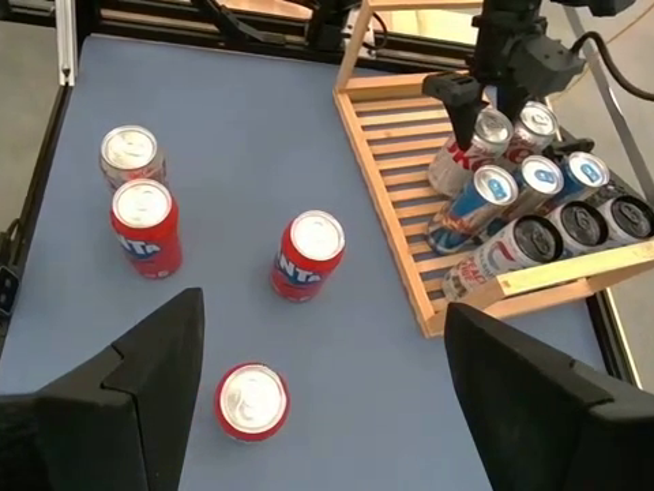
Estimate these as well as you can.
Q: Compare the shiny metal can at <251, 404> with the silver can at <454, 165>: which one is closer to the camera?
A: The nearer one is the shiny metal can.
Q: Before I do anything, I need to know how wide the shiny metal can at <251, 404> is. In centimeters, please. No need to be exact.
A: About 6 cm.
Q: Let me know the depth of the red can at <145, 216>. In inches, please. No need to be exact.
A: It's about 16 in away.
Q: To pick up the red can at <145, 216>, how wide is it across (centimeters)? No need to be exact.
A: Maybe 6 cm.
